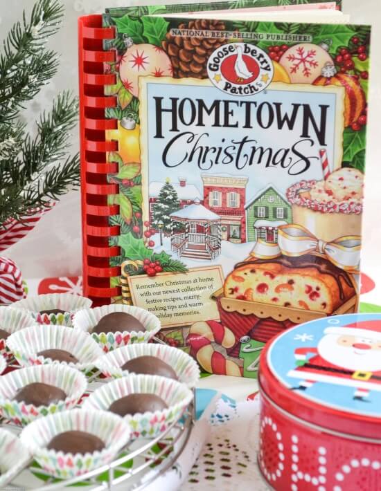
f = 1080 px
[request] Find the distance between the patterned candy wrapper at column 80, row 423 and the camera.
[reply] 59.1 centimetres
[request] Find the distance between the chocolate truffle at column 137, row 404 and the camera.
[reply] 59.9 centimetres
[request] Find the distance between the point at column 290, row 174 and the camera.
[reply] 70.2 centimetres
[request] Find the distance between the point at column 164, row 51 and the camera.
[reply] 69.2 centimetres
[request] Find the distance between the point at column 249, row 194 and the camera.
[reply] 70.8 centimetres
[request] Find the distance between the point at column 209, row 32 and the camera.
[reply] 68.3 centimetres
